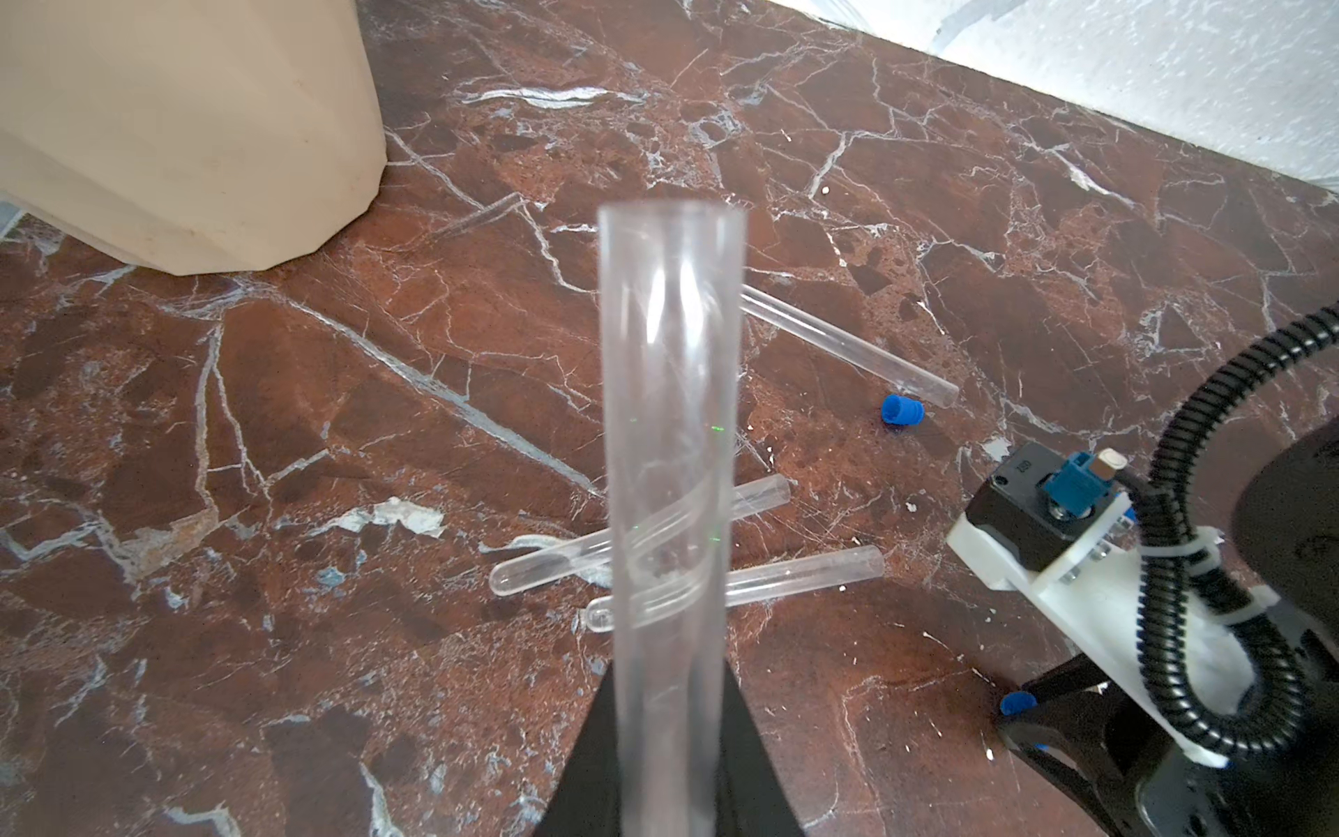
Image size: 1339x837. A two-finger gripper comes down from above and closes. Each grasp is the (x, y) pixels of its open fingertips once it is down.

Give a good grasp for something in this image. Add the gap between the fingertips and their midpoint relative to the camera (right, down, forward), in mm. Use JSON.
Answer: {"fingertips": [[894, 385], [902, 445]], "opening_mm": 37, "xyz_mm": [139, 0, 284]}

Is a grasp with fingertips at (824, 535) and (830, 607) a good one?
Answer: Yes

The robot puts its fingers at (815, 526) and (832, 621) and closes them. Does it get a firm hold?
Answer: Yes

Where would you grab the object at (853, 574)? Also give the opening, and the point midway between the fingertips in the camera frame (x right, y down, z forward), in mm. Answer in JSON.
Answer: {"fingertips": [[813, 532], [833, 611]], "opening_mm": 37, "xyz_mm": [80, 75, 242]}

